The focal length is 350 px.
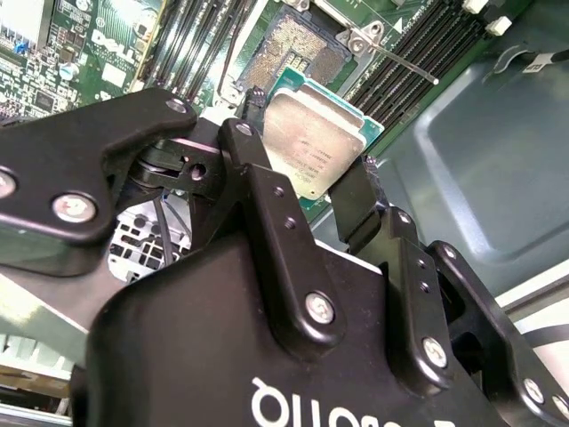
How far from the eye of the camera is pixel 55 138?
71mm

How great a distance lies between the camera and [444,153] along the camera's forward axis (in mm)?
212

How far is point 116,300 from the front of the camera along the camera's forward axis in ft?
0.20

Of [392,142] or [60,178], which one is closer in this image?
[60,178]

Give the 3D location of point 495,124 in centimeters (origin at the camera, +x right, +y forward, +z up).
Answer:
(11.5, 18.9, 4.8)

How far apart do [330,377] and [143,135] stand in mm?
71

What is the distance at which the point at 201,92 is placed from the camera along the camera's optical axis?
233 mm

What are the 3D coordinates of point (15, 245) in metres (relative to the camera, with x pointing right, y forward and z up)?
(-0.043, 0.056, -0.005)

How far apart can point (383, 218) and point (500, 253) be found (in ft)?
0.21

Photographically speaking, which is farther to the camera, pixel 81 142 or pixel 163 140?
pixel 163 140

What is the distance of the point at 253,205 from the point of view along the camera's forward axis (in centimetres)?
8.5

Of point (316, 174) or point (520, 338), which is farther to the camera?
point (316, 174)

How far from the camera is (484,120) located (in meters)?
0.20

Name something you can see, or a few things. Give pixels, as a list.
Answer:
- thin lever rod (412,68)

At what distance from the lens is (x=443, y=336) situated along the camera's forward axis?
8.1 centimetres

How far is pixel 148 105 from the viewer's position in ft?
0.32

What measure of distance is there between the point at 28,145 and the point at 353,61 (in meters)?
0.20
